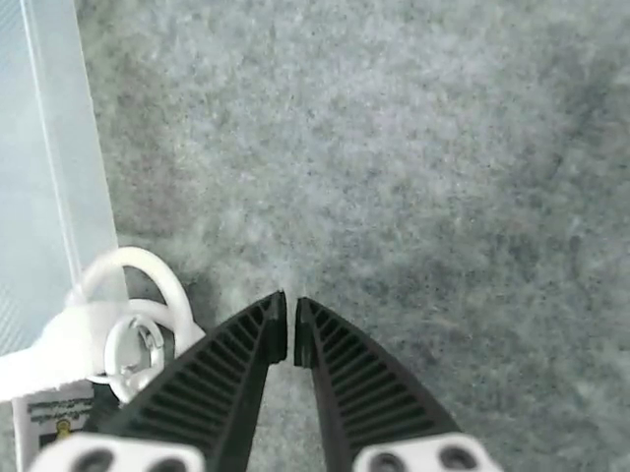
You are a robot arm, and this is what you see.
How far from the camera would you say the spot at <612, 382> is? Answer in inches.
5.0 inches.

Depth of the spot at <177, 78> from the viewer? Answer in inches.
5.8 inches.

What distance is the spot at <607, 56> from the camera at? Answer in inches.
5.5 inches.

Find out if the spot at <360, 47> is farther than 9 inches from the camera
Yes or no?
No.

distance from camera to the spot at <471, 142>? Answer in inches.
5.5 inches.

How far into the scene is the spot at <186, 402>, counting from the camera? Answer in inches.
3.5 inches.

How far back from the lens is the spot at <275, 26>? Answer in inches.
5.9 inches.

